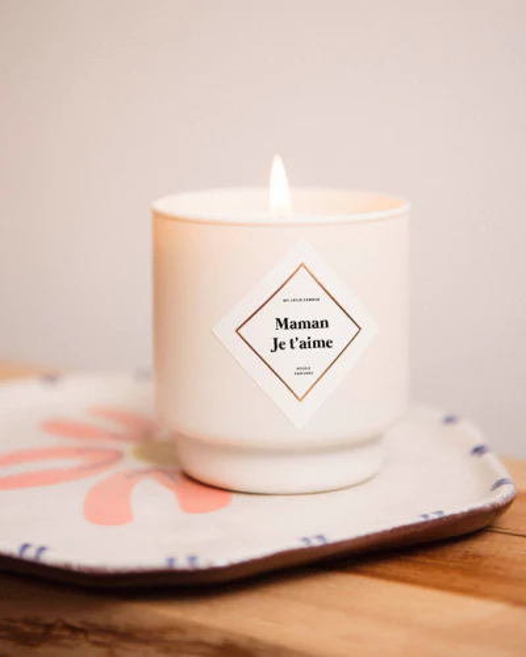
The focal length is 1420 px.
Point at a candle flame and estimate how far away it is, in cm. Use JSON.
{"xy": [279, 189], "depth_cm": 46.2}
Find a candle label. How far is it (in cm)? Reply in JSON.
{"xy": [297, 333], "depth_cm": 43.0}
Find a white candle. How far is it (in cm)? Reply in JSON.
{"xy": [282, 334], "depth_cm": 43.0}
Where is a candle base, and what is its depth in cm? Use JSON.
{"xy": [280, 467], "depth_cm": 44.3}
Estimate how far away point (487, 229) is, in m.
0.583
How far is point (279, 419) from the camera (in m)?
0.433
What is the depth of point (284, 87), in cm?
60.7
